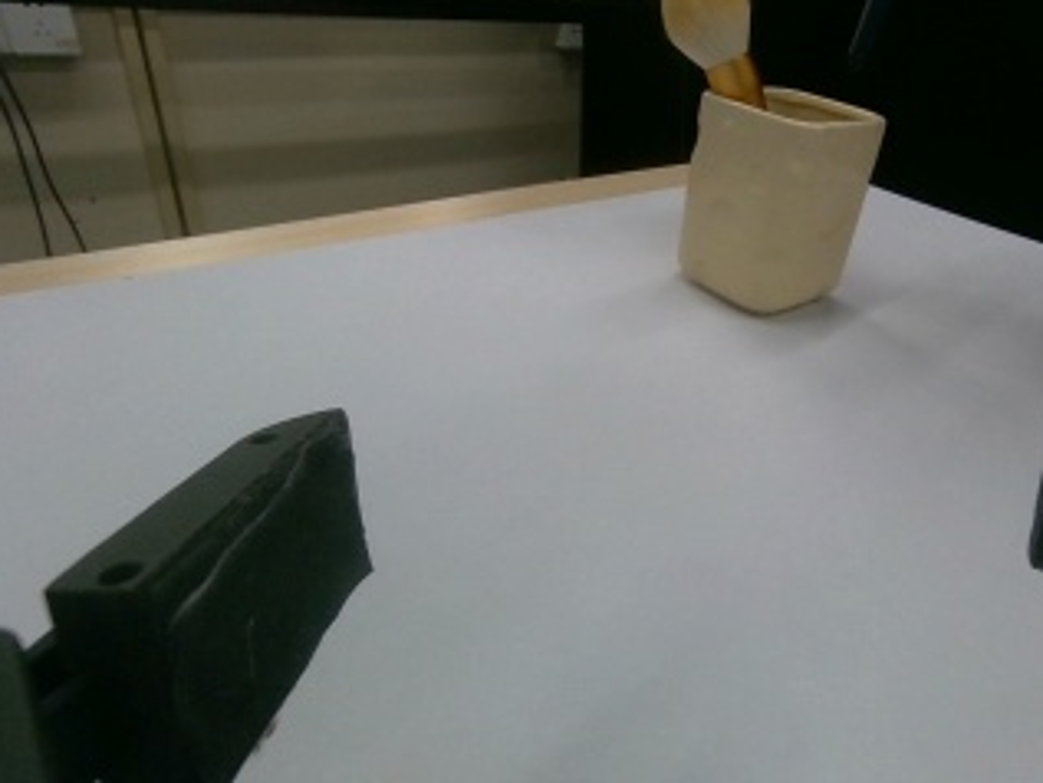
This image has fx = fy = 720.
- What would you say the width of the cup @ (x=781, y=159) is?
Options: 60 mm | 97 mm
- 97 mm
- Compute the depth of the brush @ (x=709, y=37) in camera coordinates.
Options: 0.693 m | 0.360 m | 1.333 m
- 0.360 m
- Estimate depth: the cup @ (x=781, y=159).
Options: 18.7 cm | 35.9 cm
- 35.9 cm
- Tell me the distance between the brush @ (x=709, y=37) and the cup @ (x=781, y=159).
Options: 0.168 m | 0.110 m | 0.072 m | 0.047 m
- 0.072 m
